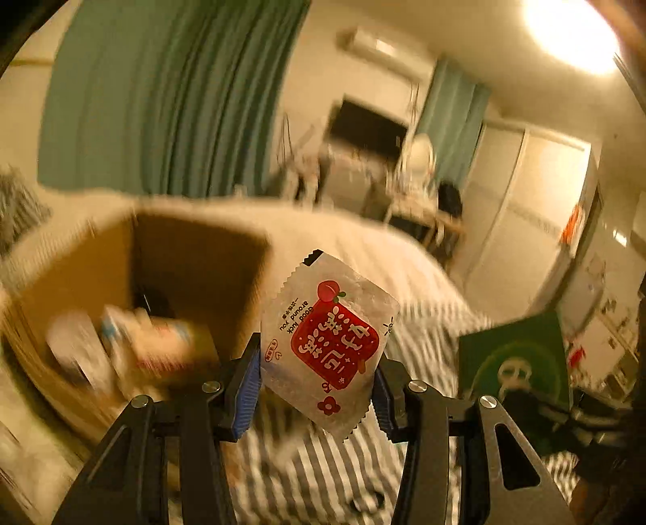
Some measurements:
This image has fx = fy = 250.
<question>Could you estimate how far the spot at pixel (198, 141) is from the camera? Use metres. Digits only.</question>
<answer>1.91</answer>
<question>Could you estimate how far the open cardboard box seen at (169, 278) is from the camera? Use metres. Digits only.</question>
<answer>0.34</answer>
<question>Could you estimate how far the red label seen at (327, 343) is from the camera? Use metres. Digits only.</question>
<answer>0.10</answer>
